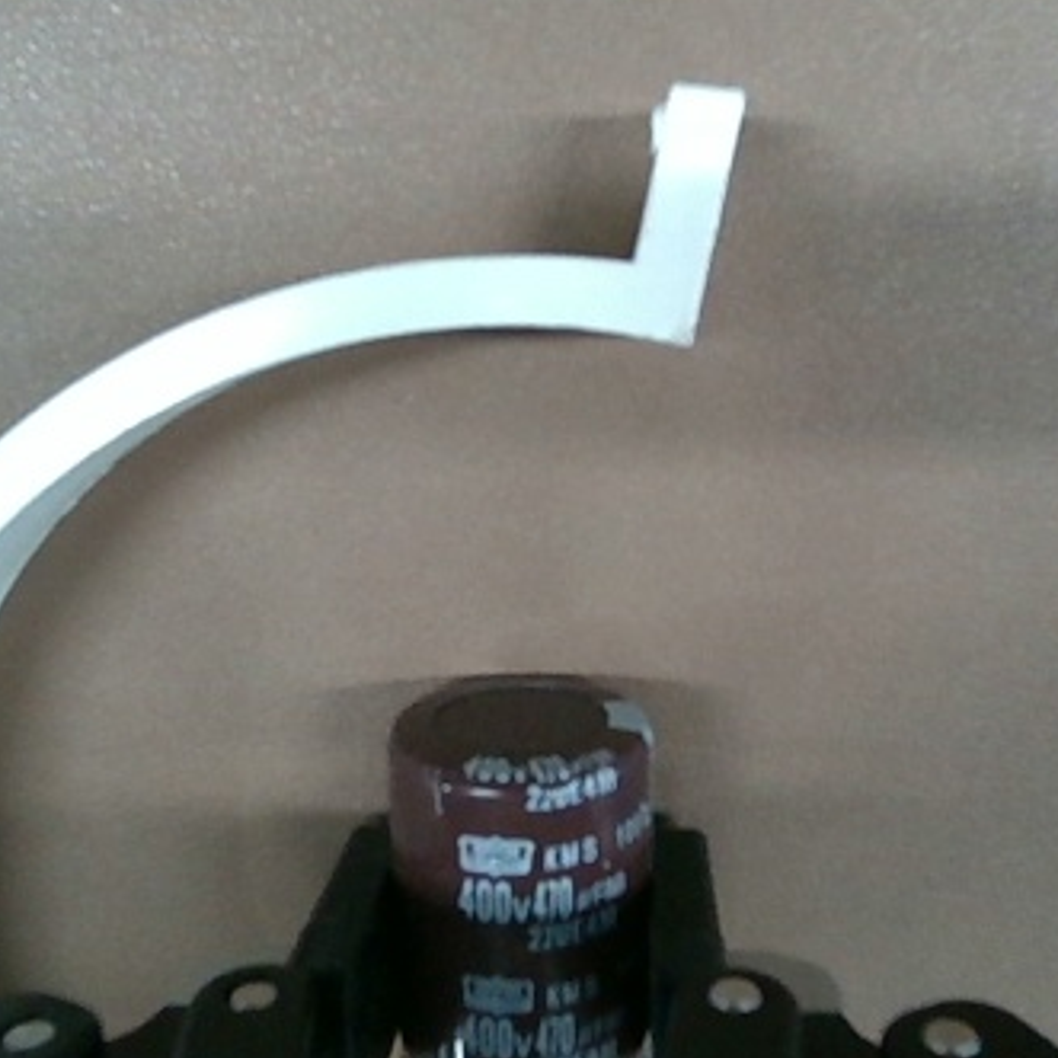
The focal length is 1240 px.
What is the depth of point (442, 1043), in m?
0.137
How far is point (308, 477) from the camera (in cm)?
14.8
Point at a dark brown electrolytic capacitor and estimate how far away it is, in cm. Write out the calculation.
Position in the image: (525, 896)
Edge pixels: (404, 915), (647, 915)
Apparent span = 647 − 404 = 243 px
True span ≈ 2.7 cm
Distance = focal length × true span / apparent span = 1240 × 2.7 / 243 = 13.8 cm
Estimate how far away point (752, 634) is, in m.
0.154
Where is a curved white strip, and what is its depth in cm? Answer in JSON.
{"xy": [206, 381], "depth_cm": 12.2}
